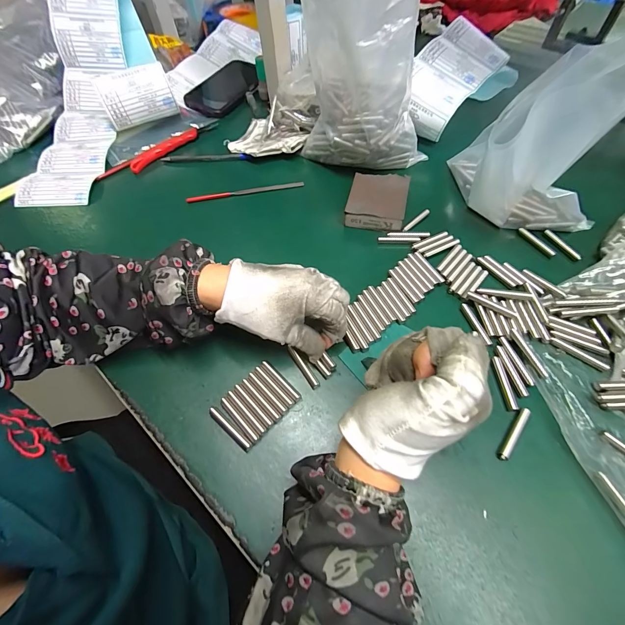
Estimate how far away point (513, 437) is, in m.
0.264
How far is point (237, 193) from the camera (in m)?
0.440
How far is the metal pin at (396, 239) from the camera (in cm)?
38.3
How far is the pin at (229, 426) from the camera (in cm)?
27.4
